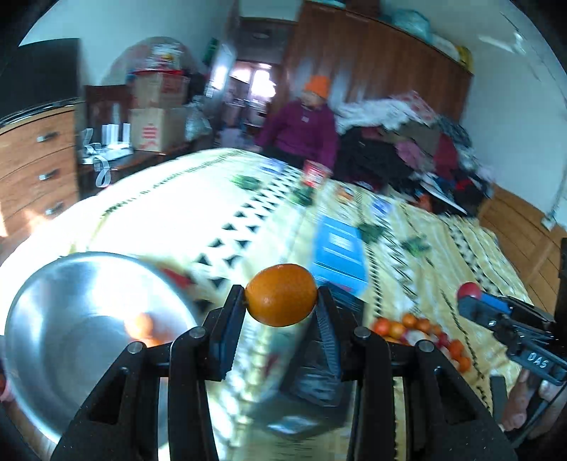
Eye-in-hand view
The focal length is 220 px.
| the spot at (223, 52) rearward offset from the bedspread seen at (248, 199) (millimetres) | 942 |
| which farther the box seen at (340, 254) or the small fruit seen at (140, 325) | box |
| the orange seen at (281, 295) compared to the seated person seen at (305, 131), nearer | orange |
